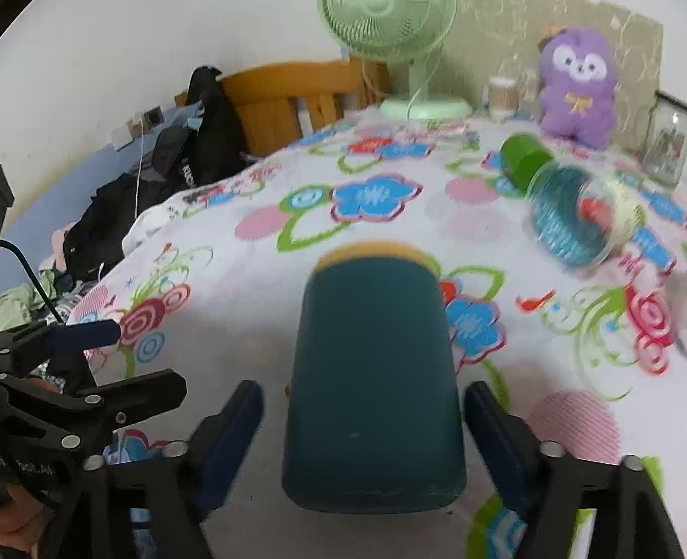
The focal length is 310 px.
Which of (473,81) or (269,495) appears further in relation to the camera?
(473,81)

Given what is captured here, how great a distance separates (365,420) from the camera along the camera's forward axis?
0.281ft

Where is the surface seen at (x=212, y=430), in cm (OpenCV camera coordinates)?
(-3.8, 4.2, 7.6)

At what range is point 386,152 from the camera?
0.37 metres

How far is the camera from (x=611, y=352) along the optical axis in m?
0.13

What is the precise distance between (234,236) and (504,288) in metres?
0.23

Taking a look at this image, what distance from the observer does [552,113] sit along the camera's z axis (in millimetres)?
365

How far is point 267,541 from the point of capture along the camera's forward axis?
9.8 cm

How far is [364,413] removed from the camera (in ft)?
0.29

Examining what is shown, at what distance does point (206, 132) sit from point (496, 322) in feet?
3.07

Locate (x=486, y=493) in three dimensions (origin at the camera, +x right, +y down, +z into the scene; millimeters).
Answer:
(59, 89, 99)

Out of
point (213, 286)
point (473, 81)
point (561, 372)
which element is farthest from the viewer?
point (473, 81)

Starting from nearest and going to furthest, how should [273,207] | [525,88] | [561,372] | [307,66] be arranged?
[561,372] < [273,207] < [525,88] < [307,66]

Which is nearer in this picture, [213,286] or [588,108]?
[213,286]

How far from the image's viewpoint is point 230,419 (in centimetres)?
8.2

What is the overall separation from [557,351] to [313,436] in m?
0.14

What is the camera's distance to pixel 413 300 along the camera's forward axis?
118 millimetres

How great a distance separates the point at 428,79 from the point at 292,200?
1.220 ft

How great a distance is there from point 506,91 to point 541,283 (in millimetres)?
454

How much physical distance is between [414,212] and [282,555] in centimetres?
25.3

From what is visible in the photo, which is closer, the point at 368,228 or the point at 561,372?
the point at 561,372

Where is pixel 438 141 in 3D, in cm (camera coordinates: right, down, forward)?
(12.5, -18.8, 37.9)

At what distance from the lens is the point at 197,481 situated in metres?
0.06
